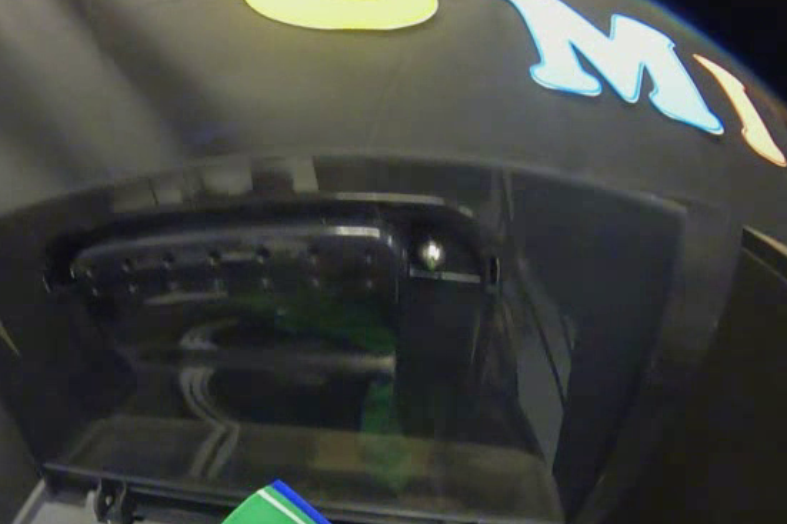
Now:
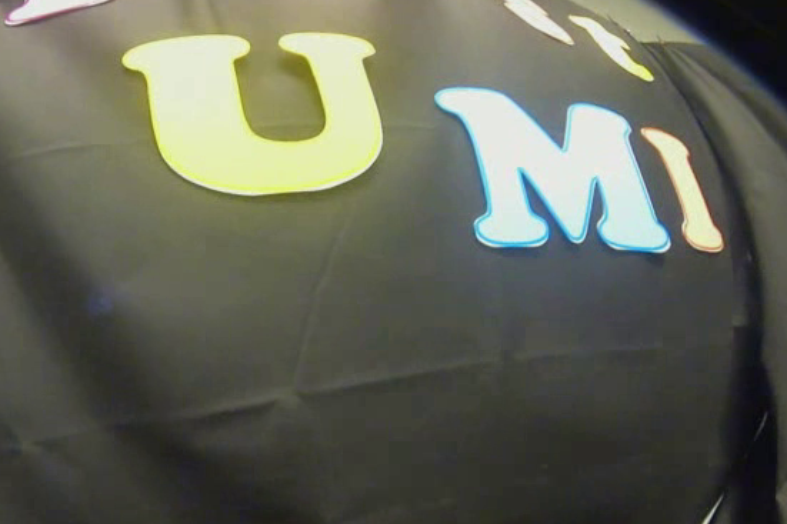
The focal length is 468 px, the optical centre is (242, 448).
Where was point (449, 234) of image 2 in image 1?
[505, 72]
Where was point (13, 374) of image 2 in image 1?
[123, 148]
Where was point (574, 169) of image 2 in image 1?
[623, 54]
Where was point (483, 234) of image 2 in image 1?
[538, 77]
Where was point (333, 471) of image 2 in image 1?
hidden
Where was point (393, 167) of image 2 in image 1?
[450, 23]
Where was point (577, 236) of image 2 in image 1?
[630, 97]
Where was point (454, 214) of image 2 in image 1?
[510, 60]
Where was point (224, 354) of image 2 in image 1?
[304, 136]
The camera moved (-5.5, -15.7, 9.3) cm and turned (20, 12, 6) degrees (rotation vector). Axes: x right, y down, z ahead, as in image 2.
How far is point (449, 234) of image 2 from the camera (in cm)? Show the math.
Same point in image 1: (505, 72)
Lens distortion: too large to triangulate
Estimated depth ≈ 49.6 cm
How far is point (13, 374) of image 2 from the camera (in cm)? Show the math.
Same point in image 1: (123, 148)
Lens distortion: too large to triangulate
Estimated depth ≈ 47.9 cm
